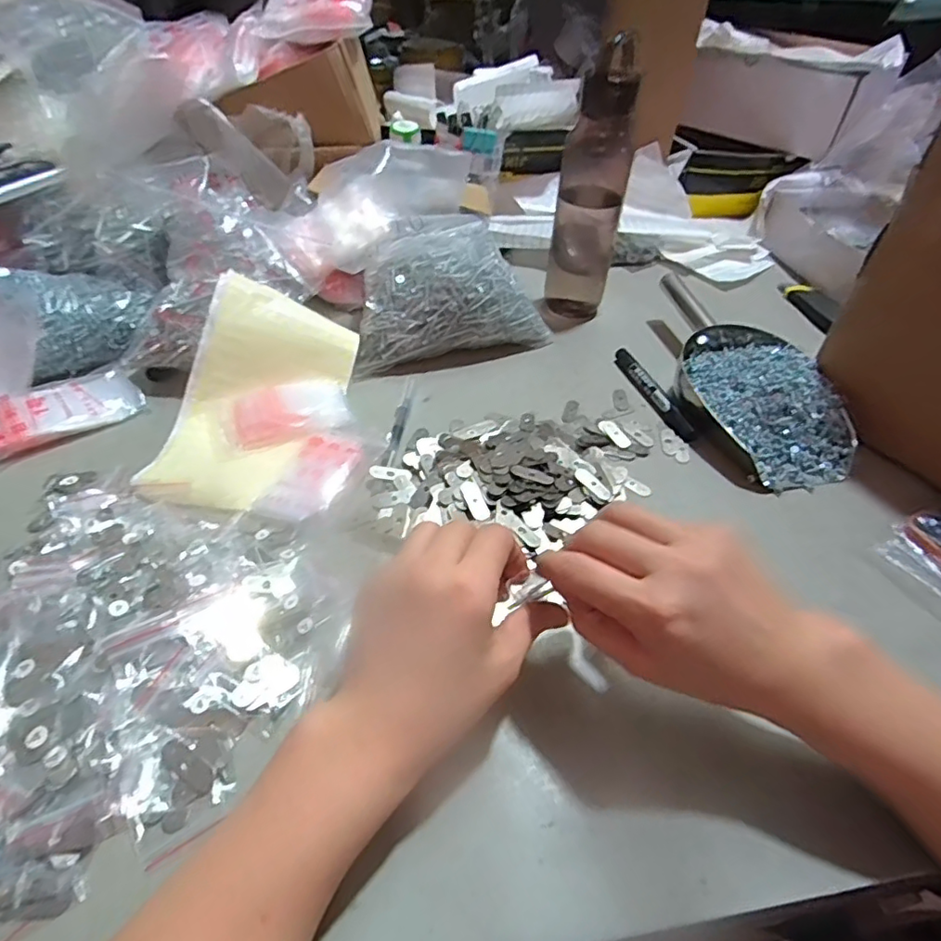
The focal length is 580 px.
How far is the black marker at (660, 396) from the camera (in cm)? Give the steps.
Edges: (617, 351), (693, 441)
Real size across the view: about 11.3 cm
Size in pixels = sqrt((693 - 617)^2 + (441 - 351)^2) = 118 px
Depth = focal length * real size / size in pixels = 580 * 11.3 / 118 = 55.5 cm
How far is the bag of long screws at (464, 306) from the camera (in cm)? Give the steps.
Edges: (358, 331), (551, 332)
Real size across the view: about 19.4 cm
Size in pixels = sqrt((551 - 358)^2 + (332 - 331)^2) = 193 px
Depth = focal length * real size / size in pixels = 580 * 19.4 / 193 = 58.3 cm
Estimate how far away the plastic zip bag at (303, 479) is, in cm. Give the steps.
Edges: (350, 437), (280, 520)
Real size across the view: about 8.3 cm
Size in pixels = sqrt((350 - 280)^2 + (520 - 437)^2) = 109 px
Depth = focal length * real size / size in pixels = 580 * 8.3 / 109 = 44.2 cm
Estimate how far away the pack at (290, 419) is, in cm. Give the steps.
Edges: (229, 426), (346, 400)
Real size across the view: about 10.1 cm
Size in pixels = sqrt((346 - 229)^2 + (426 - 400)^2) = 120 px
Depth = focal length * real size / size in pixels = 580 * 10.1 / 120 = 48.8 cm
